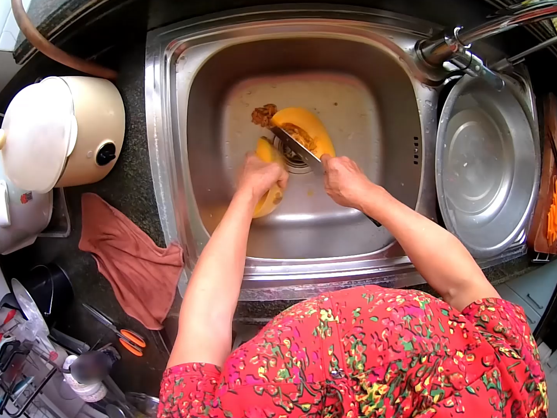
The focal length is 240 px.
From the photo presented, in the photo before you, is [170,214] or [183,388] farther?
[170,214]

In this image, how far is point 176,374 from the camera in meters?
0.177

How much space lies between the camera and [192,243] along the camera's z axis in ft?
1.176

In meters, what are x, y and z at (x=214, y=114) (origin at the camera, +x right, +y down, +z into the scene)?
(-0.125, -0.188, 0.432)

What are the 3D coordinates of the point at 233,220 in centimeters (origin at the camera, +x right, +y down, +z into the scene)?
(-6.1, 1.6, 32.5)

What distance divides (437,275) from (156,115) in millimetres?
447

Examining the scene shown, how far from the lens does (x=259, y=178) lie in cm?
36.4

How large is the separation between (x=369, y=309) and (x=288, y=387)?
0.355ft

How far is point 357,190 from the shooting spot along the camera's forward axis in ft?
1.060

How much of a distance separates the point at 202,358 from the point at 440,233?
319mm

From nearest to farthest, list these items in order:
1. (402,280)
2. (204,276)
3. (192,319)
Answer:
(192,319), (204,276), (402,280)

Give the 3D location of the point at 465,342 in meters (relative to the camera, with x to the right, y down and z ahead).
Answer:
(0.160, 0.112, 0.130)

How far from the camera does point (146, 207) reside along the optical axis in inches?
13.13

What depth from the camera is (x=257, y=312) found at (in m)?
0.374

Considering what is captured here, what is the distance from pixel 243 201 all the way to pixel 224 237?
0.211 feet

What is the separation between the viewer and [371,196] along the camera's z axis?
314mm

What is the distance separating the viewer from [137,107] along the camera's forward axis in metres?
0.292

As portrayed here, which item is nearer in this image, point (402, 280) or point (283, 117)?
point (402, 280)

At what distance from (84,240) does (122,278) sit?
10.8 cm

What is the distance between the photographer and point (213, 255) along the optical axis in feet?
0.942

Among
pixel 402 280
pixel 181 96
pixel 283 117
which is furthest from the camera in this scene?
pixel 283 117

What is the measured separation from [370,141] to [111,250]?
0.551m

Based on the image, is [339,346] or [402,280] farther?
[402,280]
